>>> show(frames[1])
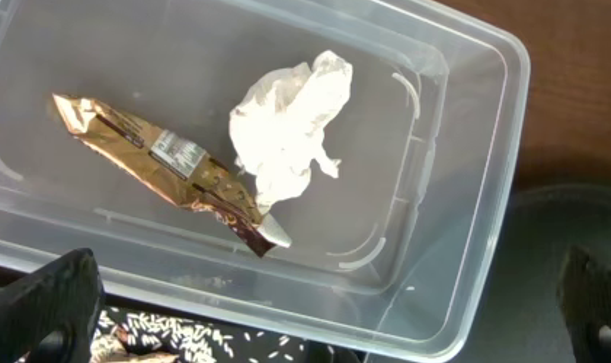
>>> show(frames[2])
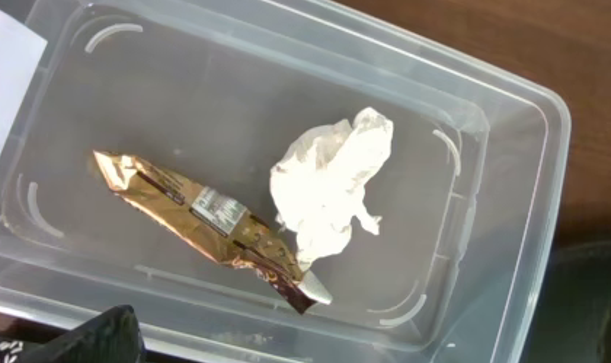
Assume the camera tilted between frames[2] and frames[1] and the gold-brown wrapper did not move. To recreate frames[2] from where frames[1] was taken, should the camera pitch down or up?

up

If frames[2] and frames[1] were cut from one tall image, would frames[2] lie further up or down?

up

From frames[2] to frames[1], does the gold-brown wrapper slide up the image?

yes

